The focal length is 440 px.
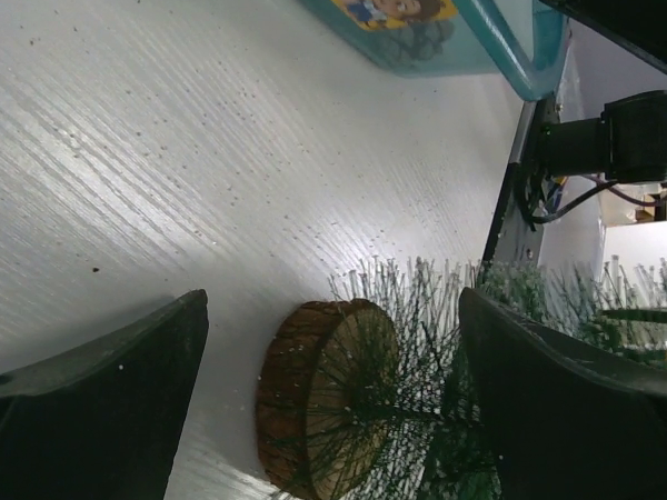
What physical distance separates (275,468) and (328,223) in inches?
4.33

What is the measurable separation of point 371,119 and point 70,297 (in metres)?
0.178

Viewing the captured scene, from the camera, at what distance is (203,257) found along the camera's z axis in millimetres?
158

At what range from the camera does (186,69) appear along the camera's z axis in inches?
5.98

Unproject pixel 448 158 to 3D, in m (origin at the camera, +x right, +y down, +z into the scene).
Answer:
(0.087, -0.070, 0.326)

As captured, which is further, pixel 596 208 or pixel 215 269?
pixel 596 208

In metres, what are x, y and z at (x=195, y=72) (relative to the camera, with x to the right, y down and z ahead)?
(-0.050, -0.064, 0.155)

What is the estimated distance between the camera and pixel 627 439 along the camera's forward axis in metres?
0.063

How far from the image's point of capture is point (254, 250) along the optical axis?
0.578ft

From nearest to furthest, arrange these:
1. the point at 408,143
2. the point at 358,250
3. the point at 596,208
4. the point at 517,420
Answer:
1. the point at 517,420
2. the point at 358,250
3. the point at 408,143
4. the point at 596,208

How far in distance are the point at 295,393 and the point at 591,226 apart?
32.55 inches

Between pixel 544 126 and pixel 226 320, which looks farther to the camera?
pixel 544 126

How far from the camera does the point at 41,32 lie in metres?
0.117

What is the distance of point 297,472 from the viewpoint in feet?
0.531

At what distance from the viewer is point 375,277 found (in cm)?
24.6

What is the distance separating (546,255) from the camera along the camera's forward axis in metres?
0.536

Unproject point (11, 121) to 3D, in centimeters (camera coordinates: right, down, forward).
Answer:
(-8.4, -3.4, 11.2)

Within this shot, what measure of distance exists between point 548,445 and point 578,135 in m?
0.472

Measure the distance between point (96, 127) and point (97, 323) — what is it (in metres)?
0.059

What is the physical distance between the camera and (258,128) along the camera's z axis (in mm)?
178

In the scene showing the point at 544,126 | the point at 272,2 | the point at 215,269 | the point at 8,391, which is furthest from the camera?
the point at 544,126

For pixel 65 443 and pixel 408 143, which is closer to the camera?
pixel 65 443
